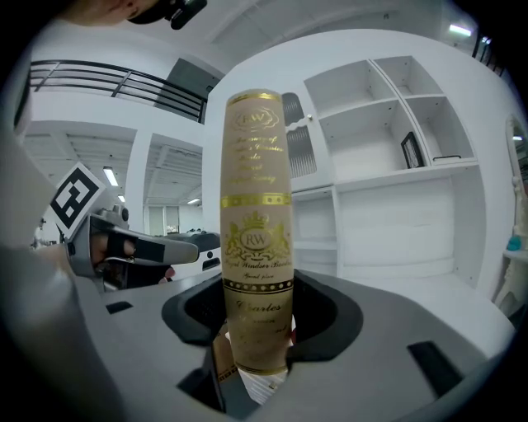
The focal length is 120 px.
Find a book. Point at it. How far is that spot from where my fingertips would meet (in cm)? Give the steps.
Where the fingertips would meet: pixel (256, 267), depth ~ 10.7 cm
Book: pixel (256, 222), depth ~ 6.5 cm
Ahead = object depth - fingertip depth = 6.5 - 10.7 = -4.2 cm
Right of the fingertips ~ 0.3 cm
Down from the fingertips ~ -4.6 cm
Distance = sqrt(ahead**2 + right**2 + down**2) = sqrt((-4.2)**2 + 0.3**2 + (-4.6)**2) = 6.2 cm
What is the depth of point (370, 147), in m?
0.514
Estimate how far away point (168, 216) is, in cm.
483.3
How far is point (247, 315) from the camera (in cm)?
6.1
